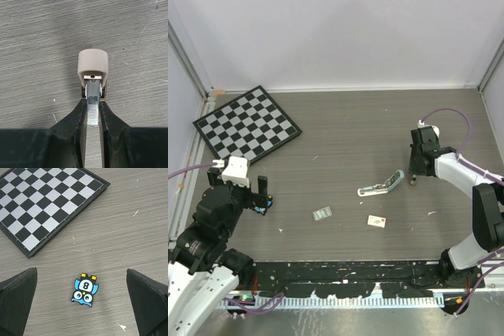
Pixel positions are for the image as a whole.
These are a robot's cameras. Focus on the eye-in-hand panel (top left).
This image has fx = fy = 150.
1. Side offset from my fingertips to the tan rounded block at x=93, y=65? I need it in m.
right by 0.001 meters
